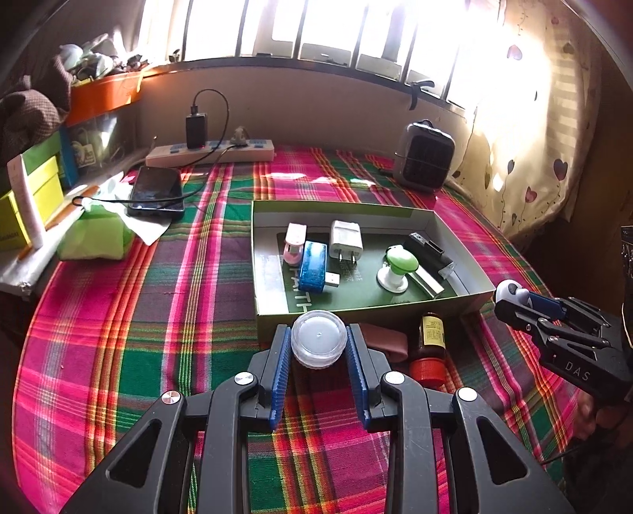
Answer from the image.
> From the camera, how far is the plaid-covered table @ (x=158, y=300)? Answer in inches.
It's roughly 7.1 inches from the lens.
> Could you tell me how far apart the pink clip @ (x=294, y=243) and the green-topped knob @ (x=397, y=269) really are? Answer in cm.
Around 9.6 centimeters.
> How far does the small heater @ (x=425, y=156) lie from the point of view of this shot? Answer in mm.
Depth: 405 millimeters.
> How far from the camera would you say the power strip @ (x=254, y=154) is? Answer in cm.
About 41.2 centimeters from the camera.
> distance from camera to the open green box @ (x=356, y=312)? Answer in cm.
Somewhere near 16.5 centimeters.
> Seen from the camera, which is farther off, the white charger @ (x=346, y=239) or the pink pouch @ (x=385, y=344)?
My answer is the white charger.
